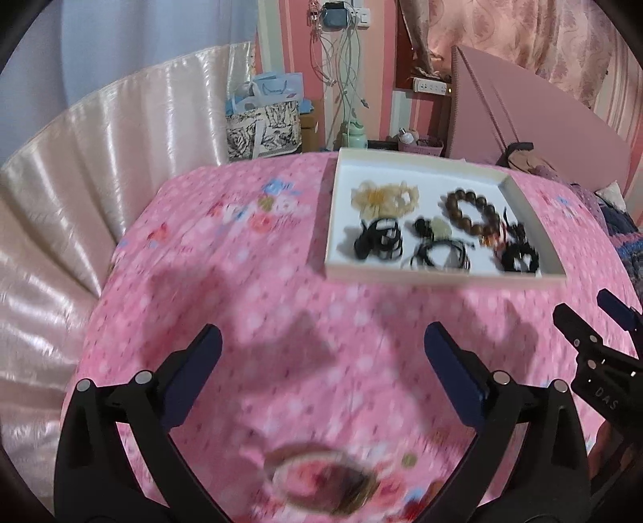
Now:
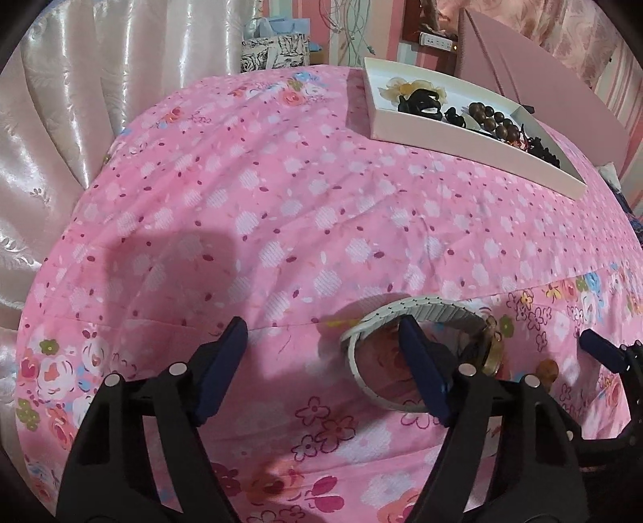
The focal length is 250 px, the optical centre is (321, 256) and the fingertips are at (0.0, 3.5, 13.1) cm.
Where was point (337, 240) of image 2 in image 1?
[280, 397]
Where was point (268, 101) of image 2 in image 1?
[237, 236]
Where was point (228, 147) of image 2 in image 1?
[206, 294]
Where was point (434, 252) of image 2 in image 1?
[355, 405]
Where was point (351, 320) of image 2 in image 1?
[282, 456]
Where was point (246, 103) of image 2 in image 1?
[221, 235]
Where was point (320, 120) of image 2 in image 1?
[281, 263]
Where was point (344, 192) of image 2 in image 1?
[291, 352]
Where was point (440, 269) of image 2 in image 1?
[357, 419]
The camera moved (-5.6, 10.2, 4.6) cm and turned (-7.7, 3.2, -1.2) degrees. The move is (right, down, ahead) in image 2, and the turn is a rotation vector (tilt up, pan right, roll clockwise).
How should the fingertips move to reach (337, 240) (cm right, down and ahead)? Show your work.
Match in image 1: (280, 397)
Lens distortion: too large to triangulate
Depth by eye ≈ 14.9 cm
Right of the camera = (x - centre x) × depth / focal length = (337 - 321) × 14.9 / 250 = 1.0 cm
Down from the camera = (y - centre y) × depth / focal length = (240 - 256) × 14.9 / 250 = -1.0 cm
Offset = (right, down, depth) - fingertips = (1.0, -1.0, 14.9) - (0.0, 3.5, 13.1) = (1.0, -4.5, 1.8) cm
Between the fingers? no
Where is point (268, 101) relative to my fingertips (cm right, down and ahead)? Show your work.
Match in image 1: (237, 236)
Lens distortion: too large to triangulate
Depth by eye ≈ 22.5 cm
Right of the camera ≈ -5.7 cm
Down from the camera ≈ -16.6 cm
Offset = (right, down, depth) - fingertips = (-5.7, -16.6, 22.5) - (0.0, 3.5, 13.1) = (-5.7, -20.1, 9.4) cm
Between the fingers? no
